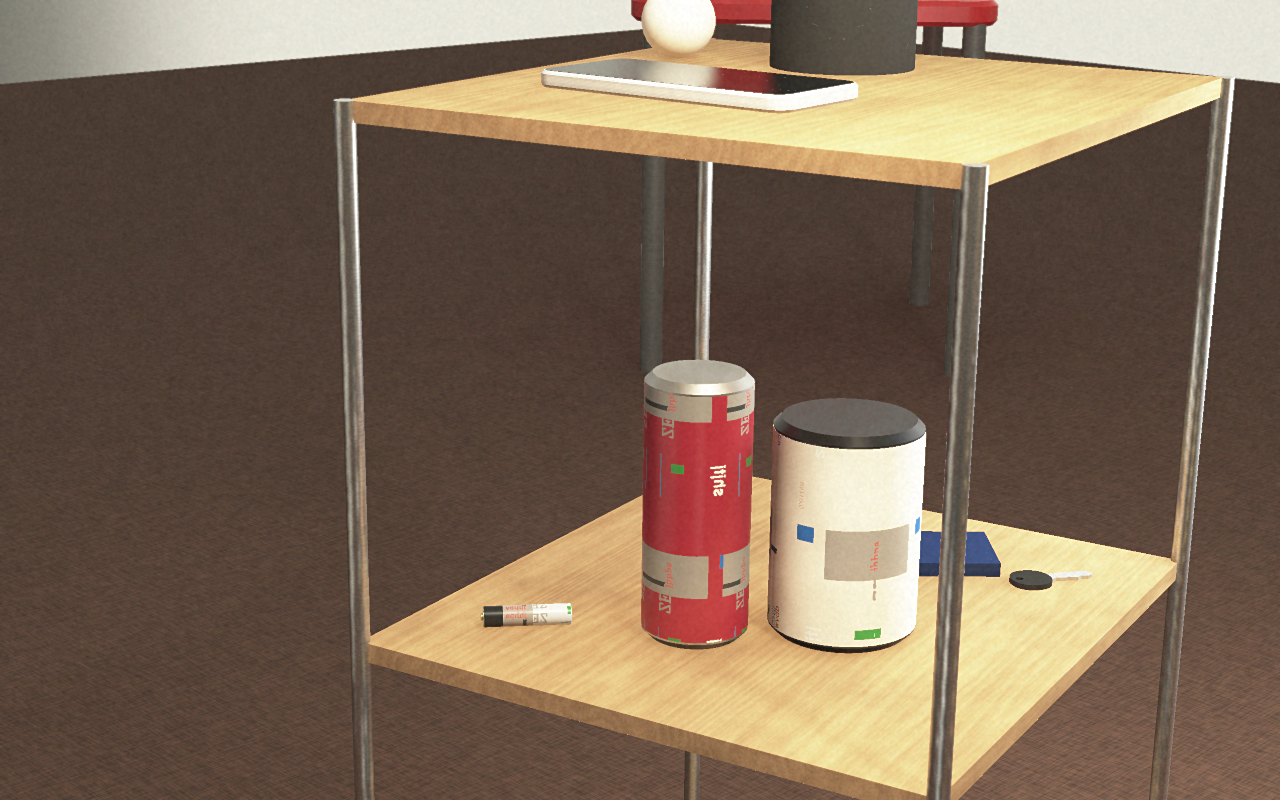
the surface at (551, 378) camera depth:
247.5 centimeters.
measured distance the can at (697, 502) to the key at (1043, 579):
22.3 centimeters.
real distance the surface at (1160, 797) to the phone at (701, 85):
50.9 centimeters.
estimated depth of the surface at (1160, 797):
114.2 centimeters.
closer to camera (the can at (697, 502) vs the surface at (817, 164)):
The surface at (817, 164).
the key at (1043, 579) observed depth:
106.8 centimeters.
